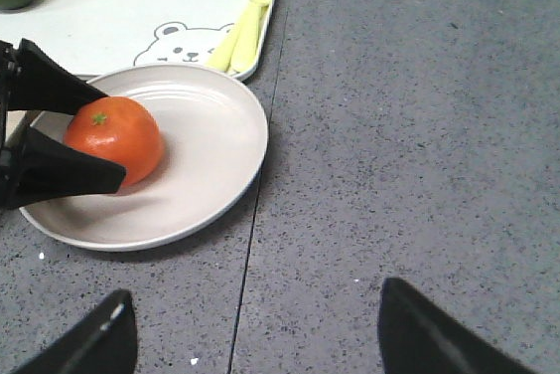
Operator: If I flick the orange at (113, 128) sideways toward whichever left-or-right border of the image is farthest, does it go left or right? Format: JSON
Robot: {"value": "right"}
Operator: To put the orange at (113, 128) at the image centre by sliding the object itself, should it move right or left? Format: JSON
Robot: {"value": "right"}
